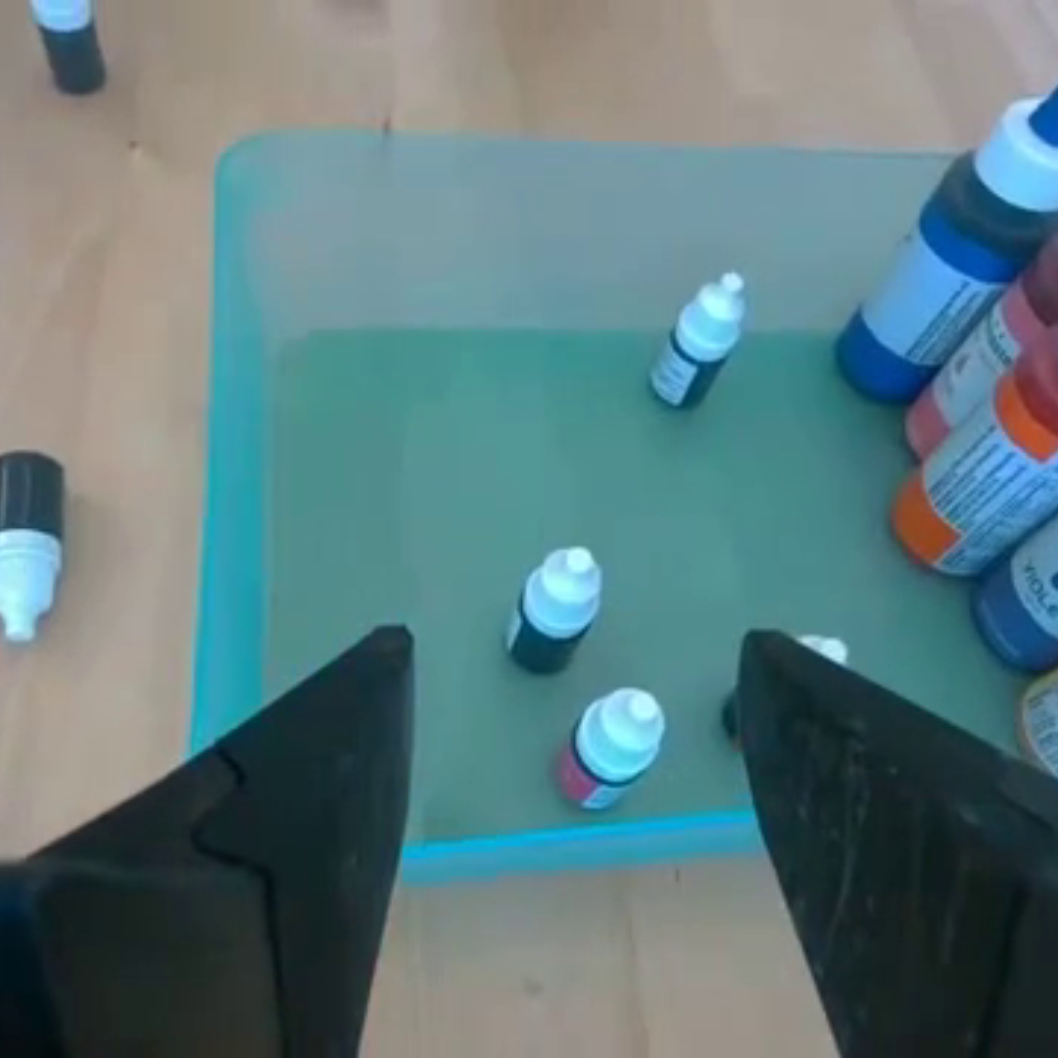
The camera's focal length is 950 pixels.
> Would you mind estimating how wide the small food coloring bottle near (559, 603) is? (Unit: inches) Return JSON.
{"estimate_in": 0.7}
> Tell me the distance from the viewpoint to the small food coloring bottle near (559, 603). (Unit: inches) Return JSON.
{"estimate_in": 8.8}
